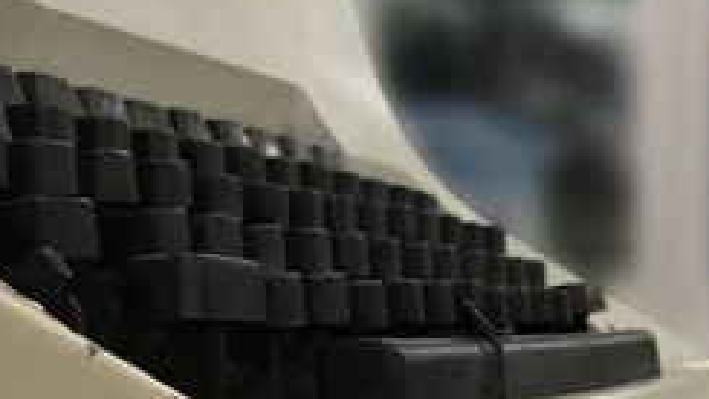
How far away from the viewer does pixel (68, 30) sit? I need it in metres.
0.578
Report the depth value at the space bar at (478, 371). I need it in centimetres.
51.2
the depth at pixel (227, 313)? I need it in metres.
0.473
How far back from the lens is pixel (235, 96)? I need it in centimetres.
64.0
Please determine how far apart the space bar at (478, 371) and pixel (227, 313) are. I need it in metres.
0.060
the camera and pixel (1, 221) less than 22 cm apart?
No
